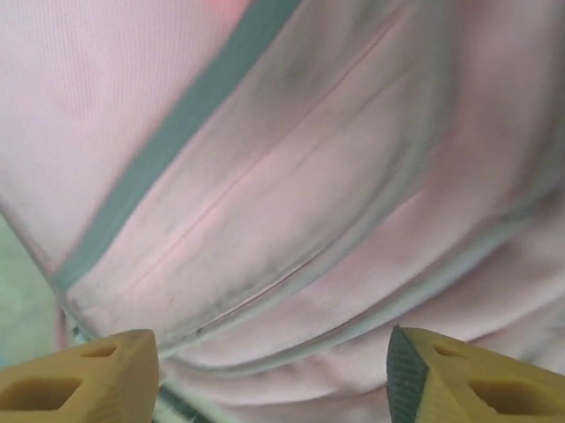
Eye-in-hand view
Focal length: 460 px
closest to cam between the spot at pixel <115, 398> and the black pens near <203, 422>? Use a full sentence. Between the spot at pixel <115, 398> and the black pens near <203, 422>, the one that comes first in depth is the spot at pixel <115, 398>.
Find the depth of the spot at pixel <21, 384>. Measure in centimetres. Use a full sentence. The spot at pixel <21, 384> is at a depth of 7.1 cm.
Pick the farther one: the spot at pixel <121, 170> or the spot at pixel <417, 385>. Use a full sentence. Of the spot at pixel <121, 170> and the spot at pixel <417, 385>, the one farther from the camera is the spot at pixel <121, 170>.
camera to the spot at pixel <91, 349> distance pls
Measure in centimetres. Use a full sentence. The spot at pixel <91, 349> lies at roughly 8.1 cm from the camera.
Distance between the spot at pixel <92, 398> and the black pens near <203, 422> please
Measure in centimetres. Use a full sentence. The Euclidean distance from the spot at pixel <92, 398> to the black pens near <203, 422> measures 32.9 cm.
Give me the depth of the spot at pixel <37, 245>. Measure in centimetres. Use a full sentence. The camera depth at the spot at pixel <37, 245> is 23.0 cm.
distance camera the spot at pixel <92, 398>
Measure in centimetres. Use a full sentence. In this image, the depth of the spot at pixel <92, 398> is roughly 6.6 cm.
